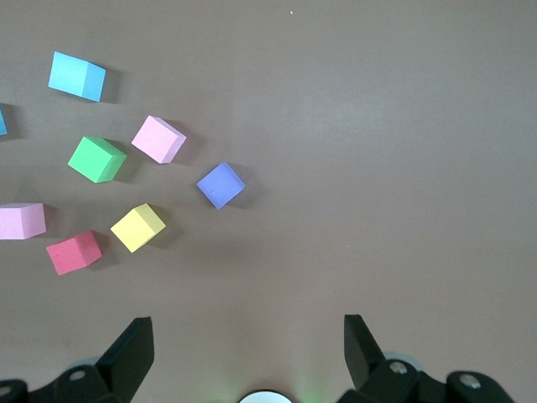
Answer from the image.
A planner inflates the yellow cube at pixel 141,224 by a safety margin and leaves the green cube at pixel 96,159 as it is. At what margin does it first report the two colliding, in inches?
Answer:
2.8
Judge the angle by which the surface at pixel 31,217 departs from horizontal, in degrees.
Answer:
81
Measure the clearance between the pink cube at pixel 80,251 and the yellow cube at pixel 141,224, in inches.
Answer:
2.6
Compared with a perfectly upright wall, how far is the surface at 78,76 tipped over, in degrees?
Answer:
87
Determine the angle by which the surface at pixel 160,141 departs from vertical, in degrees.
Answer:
89
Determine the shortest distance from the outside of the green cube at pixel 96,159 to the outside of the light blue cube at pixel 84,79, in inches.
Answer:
2.7
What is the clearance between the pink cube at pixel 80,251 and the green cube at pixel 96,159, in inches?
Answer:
4.3
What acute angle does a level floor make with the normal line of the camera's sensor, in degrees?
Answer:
81
